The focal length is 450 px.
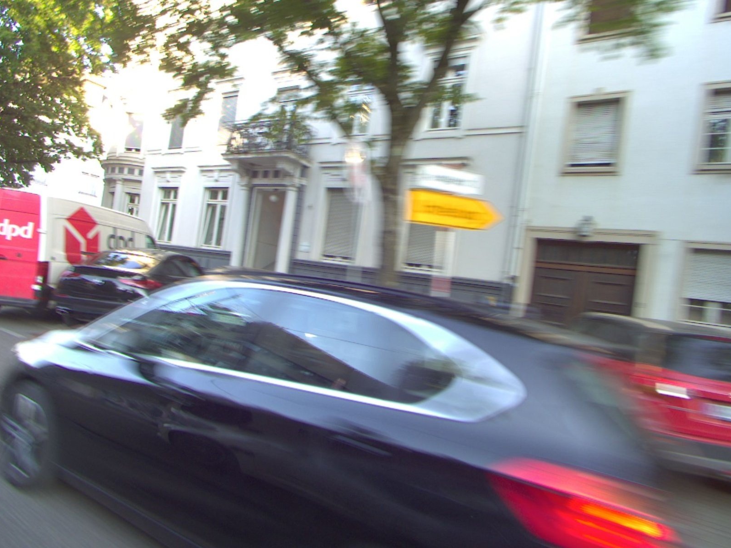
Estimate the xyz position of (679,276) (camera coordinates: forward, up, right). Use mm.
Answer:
(9369, -47, 6360)

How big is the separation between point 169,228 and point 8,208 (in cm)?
1009

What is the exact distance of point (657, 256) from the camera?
31.3ft

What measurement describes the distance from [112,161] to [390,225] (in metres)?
17.9

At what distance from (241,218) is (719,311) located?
1297 cm

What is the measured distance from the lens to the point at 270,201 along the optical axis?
16.2 m

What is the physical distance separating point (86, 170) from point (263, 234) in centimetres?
2396

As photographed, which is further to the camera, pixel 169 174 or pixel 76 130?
pixel 169 174

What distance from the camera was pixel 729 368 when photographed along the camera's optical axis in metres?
4.14

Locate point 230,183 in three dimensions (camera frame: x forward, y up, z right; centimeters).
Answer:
(1609, 310, -484)

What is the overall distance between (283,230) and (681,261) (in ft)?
33.5

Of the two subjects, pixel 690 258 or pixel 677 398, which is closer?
pixel 677 398

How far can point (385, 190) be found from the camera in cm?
672

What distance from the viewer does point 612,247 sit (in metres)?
10.2

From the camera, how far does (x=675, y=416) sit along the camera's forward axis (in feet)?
13.3

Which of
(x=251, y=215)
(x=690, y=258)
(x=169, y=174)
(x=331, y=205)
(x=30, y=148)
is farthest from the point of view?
(x=30, y=148)

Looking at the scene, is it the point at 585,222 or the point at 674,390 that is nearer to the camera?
the point at 674,390

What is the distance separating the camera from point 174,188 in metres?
17.9

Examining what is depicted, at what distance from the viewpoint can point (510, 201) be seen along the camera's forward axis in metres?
11.2

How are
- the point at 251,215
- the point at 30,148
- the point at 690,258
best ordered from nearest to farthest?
1. the point at 690,258
2. the point at 251,215
3. the point at 30,148

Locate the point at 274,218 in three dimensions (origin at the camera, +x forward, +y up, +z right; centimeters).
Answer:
(1648, 195, -336)

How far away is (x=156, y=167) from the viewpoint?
1805 cm

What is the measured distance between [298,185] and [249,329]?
1084 cm
